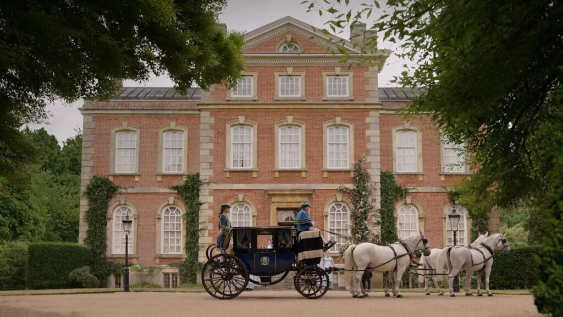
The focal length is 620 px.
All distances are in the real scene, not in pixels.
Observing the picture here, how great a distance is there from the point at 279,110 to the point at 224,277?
539 inches

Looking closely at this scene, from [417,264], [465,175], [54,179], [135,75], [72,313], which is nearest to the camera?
[72,313]

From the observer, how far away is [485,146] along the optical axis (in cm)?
1215

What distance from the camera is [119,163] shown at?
1051 inches

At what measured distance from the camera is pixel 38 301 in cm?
1291

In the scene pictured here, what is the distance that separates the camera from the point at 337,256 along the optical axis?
24.7m

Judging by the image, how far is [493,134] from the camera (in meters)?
11.7

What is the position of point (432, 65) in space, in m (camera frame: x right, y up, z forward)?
(2.58, 1.58, 10.54)

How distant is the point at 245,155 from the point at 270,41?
16.3 ft

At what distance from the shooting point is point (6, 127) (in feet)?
42.9

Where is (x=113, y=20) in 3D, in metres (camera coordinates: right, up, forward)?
(-3.13, 2.57, 11.48)

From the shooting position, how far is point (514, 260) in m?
21.6

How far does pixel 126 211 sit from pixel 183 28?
50.4ft

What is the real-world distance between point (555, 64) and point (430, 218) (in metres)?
17.3

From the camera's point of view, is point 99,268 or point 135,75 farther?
point 99,268

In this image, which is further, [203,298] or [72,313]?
[203,298]

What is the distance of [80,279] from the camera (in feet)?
76.4

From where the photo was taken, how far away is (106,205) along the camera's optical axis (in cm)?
2623

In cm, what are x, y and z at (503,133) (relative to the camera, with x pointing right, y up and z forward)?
(416, 47, 1152)

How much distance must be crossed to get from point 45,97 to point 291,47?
15.2m

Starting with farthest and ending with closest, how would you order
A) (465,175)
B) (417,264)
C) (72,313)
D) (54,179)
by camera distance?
(54,179) > (465,175) > (417,264) > (72,313)

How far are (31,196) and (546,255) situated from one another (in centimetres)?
3146

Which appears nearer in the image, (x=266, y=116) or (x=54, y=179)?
(x=266, y=116)
